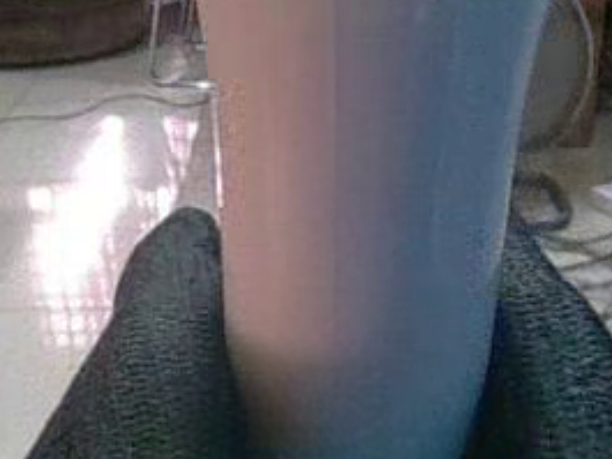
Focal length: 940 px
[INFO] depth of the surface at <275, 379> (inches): 3
